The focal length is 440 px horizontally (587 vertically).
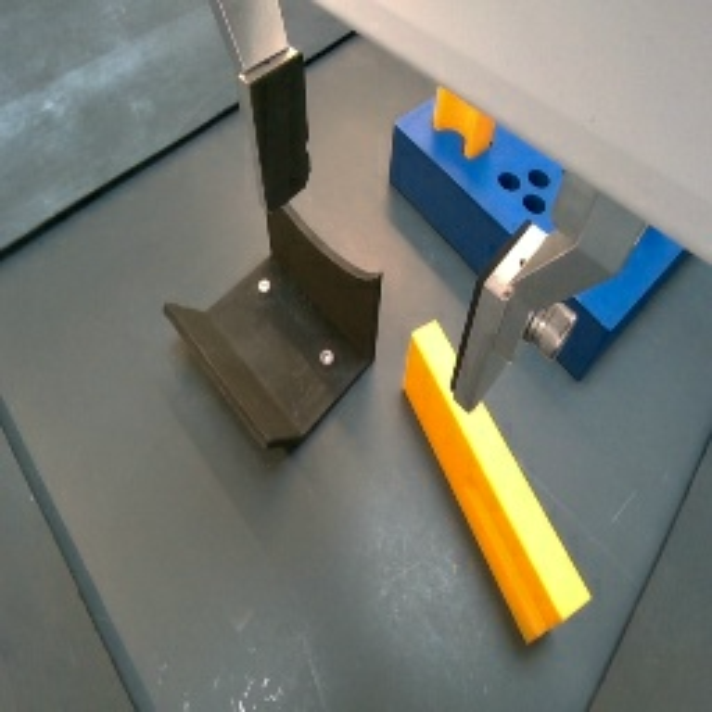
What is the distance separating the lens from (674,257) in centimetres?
32.8

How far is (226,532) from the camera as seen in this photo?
28.2cm

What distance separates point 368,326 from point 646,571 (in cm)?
21.7

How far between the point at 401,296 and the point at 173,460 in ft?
0.672

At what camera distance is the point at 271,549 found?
0.278 metres

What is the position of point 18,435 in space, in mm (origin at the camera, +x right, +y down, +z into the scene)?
(-237, 43, 309)

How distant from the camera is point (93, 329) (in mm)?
352

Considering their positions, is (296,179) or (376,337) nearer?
(296,179)

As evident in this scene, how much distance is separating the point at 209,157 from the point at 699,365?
0.467 meters

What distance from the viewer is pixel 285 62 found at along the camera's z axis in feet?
0.488

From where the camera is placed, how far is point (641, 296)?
12.24 inches

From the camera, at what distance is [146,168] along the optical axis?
0.440 metres

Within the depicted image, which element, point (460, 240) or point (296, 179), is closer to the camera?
point (296, 179)

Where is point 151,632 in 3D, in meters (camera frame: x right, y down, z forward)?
(-0.116, 0.123, 0.255)

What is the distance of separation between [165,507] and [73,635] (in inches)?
2.80

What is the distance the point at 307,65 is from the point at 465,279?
30.5cm

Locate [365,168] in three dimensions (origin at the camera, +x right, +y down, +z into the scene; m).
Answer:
(0.018, -0.145, 0.447)

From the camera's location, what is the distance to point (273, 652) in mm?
252

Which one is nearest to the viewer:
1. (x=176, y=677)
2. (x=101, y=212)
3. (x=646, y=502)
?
(x=176, y=677)

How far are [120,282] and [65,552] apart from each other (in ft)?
0.570

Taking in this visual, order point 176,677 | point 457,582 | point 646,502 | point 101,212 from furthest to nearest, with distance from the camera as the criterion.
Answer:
1. point 101,212
2. point 646,502
3. point 457,582
4. point 176,677

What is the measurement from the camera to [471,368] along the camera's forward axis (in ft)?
0.439

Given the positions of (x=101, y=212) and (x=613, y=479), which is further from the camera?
(x=101, y=212)
